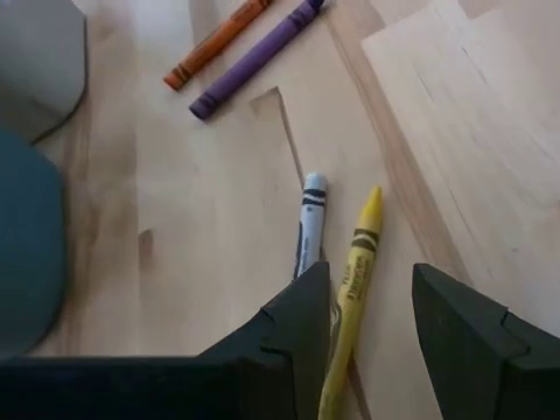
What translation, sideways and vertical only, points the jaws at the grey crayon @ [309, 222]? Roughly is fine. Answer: Left: 2 centimeters; up: 0 centimeters
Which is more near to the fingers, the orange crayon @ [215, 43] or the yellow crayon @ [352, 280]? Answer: The yellow crayon
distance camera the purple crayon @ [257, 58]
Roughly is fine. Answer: 19 centimeters
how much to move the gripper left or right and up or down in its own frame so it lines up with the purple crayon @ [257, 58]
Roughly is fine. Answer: Left: 5 centimeters; up: 6 centimeters
